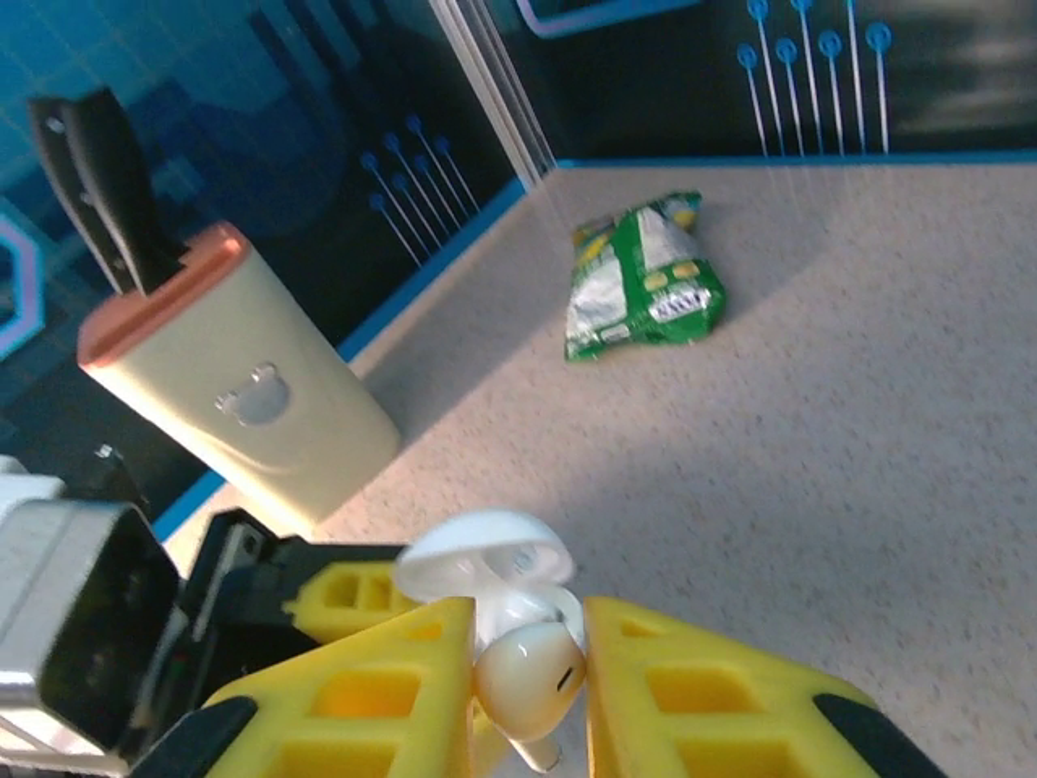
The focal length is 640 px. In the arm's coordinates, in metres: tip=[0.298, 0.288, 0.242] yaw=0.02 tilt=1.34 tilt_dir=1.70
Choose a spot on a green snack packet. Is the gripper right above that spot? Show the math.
Green snack packet: at (645, 287)
Spot straight below the gripper: (530, 631)
Offset right in the picture ≈ 0.011 m
Offset up in the picture ≈ 0.373 m
Picture right, in the arm's axes = (cos(yaw), sin(yaw)) = (cos(0.02), sin(0.02)) = (1.000, 0.020)
Picture up, in the arm's axes = (-sin(yaw), cos(yaw)) = (-0.020, 1.000)
Move = offset right * picture right + offset up * picture up = 0.011 * (1.000, 0.020) + 0.373 * (-0.020, 1.000) = (0.004, 0.373) m
Goal = tip + move = (0.298, 0.288) + (0.004, 0.373) = (0.302, 0.661) m
Length of the move = sqrt(0.004^2 + 0.373^2) = 0.373 m
Lined up (within 0.02 m)? 0.373 >= 0.02, so no
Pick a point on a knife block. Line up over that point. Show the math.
Knife block: at (217, 357)
Spot straight below the gripper: (530, 631)
Offset right in the picture ≈ -0.254 m
Offset up in the picture ≈ 0.283 m
Picture right, in the arm's axes = (cos(yaw), sin(yaw)) = (cos(0.02), sin(0.02)) = (1.000, 0.020)
Picture up, in the arm's axes = (-sin(yaw), cos(yaw)) = (-0.020, 1.000)
Move = offset right * picture right + offset up * picture up = -0.254 * (1.000, 0.020) + 0.283 * (-0.020, 1.000) = (-0.260, 0.278) m
Goal = tip + move = (0.298, 0.288) + (-0.260, 0.278) = (0.038, 0.566) m
Length of the move = sqrt((-0.260)^2 + 0.278^2) = 0.381 m
Already lined up (within 0.02 m)? 0.381 >= 0.02, so no
